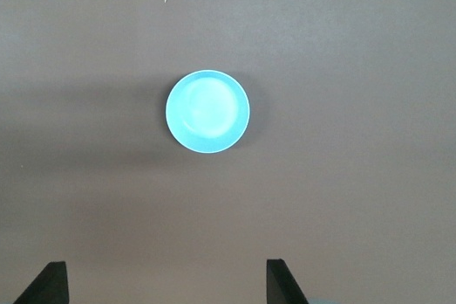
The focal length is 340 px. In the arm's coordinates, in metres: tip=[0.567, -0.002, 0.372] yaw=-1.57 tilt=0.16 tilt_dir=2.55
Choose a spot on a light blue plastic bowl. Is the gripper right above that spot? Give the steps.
Light blue plastic bowl: pixel (207, 106)
Going straight down, the gripper lands at: (201, 123)
Gap right in the picture ≈ 0.010 m
Gap up in the picture ≈ 0.027 m
Picture right, in the arm's axes = (cos(yaw), sin(yaw)) = (cos(-1.57), sin(-1.57)) = (0.001, -1.000)
Picture up, in the arm's axes = (-sin(yaw), cos(yaw)) = (1.000, 0.001)
Move = gap right × picture right + gap up × picture up = 0.010 × (0.001, -1.000) + 0.027 × (1.000, 0.001) = (0.027, -0.010) m
Target = tip + move = (0.567, -0.002) + (0.027, -0.010) = (0.594, -0.012) m
Distance to move = √(0.027² + (-0.010)²) = 0.029 m
Lined up (within 0.02 m)? 0.029 ≥ 0.02, so no
